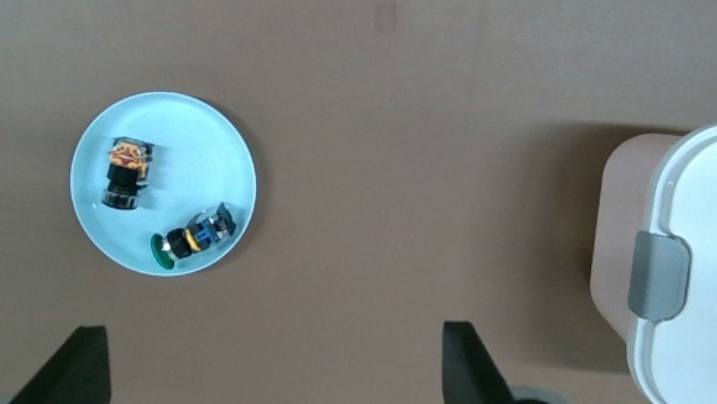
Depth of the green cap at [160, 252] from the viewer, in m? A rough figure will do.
0.55 m
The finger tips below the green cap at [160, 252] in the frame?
yes
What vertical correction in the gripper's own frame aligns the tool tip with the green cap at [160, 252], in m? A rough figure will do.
down by 0.10 m
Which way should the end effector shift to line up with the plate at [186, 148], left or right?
left
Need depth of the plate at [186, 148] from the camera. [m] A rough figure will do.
0.57 m
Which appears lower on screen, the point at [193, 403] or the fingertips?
the point at [193, 403]
